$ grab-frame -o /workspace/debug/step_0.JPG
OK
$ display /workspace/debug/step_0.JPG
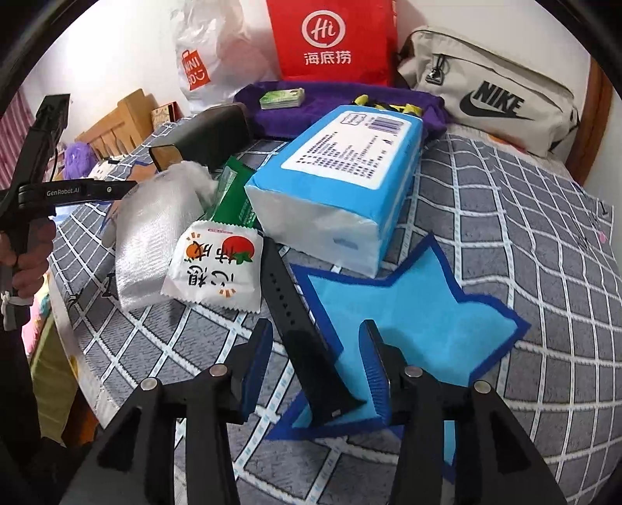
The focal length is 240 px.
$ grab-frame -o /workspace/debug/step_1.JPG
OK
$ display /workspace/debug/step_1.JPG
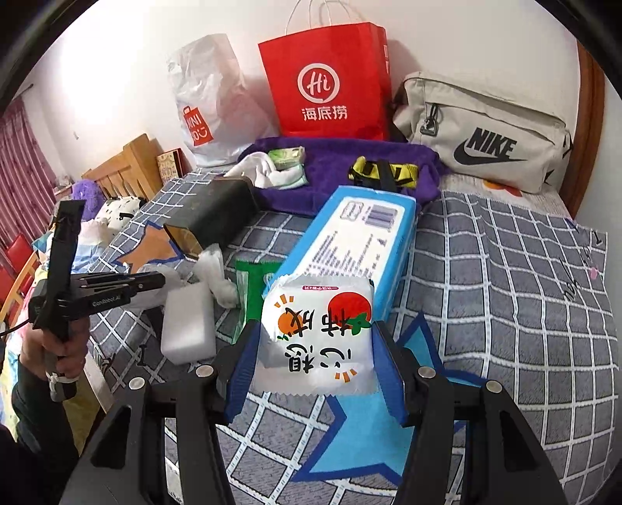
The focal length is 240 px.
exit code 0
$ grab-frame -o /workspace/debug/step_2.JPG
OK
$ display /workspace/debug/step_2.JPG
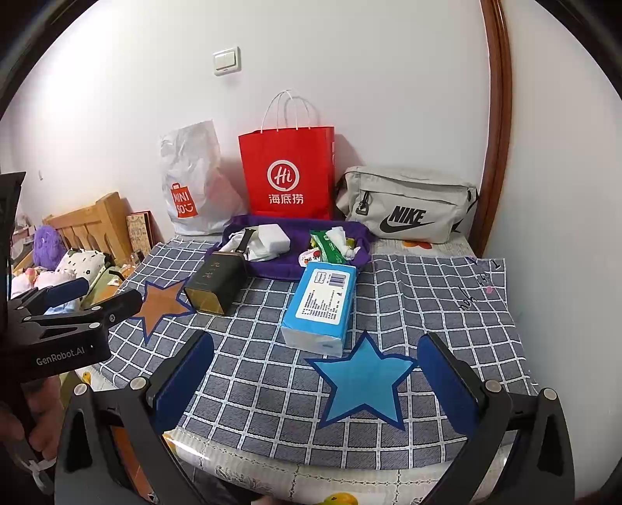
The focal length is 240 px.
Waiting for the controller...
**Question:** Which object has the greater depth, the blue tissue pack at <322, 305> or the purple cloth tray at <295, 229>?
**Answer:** the purple cloth tray

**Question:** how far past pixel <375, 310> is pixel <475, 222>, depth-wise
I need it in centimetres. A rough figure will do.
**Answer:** 25 cm

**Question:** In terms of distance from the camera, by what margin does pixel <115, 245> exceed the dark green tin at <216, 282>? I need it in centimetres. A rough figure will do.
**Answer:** 44 cm

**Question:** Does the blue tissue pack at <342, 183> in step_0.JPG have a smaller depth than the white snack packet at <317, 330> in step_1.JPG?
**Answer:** no

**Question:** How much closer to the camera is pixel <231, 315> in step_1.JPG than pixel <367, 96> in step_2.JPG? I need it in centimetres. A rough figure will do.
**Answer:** 29 cm

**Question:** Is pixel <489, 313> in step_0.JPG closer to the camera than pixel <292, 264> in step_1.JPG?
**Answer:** yes

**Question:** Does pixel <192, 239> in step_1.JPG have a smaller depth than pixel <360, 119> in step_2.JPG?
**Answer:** yes

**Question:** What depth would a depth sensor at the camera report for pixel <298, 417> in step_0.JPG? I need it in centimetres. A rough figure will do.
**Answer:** 11 cm

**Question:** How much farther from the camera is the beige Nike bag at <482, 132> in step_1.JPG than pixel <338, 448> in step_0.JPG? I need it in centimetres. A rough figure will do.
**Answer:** 19 cm

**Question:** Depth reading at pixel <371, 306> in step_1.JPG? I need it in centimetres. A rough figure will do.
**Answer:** 11 cm

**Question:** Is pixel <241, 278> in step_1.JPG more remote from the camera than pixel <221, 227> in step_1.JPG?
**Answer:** no

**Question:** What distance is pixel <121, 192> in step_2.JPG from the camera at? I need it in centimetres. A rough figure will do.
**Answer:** 80 cm

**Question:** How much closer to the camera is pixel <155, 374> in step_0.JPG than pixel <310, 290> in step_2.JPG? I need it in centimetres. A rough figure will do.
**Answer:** 26 cm

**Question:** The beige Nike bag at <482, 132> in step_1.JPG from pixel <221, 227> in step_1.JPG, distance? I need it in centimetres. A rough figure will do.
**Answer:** 43 cm

